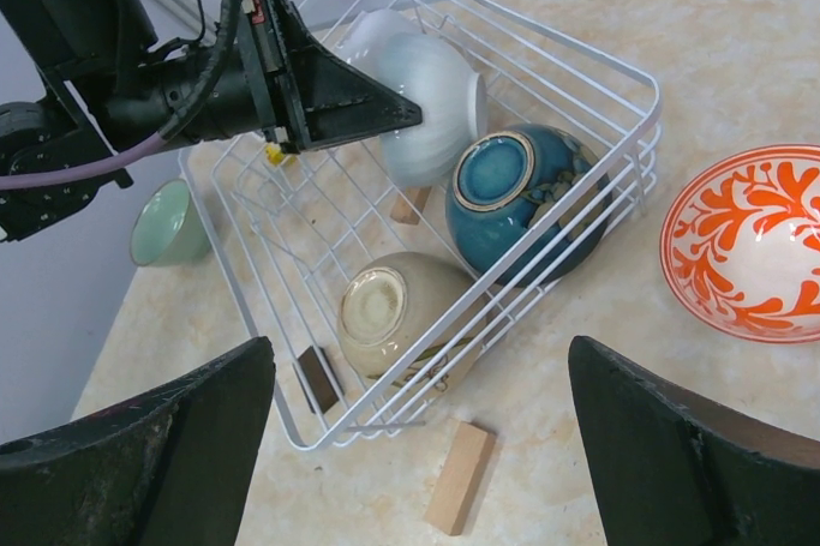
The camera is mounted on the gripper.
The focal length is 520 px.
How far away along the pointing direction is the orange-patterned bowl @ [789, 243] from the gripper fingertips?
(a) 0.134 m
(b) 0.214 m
(a)
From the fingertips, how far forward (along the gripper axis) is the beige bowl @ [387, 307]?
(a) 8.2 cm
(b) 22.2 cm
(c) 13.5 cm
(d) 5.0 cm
(c)
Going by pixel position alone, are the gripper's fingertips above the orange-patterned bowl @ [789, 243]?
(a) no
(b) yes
(a)
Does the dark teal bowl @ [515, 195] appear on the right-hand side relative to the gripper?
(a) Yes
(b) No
(a)
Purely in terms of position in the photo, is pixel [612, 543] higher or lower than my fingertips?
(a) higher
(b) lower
(b)
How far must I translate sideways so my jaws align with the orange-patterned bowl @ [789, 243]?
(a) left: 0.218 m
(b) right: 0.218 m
(b)
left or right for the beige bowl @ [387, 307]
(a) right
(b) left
(b)
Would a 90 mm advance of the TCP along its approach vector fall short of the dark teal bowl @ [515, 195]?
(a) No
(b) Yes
(b)
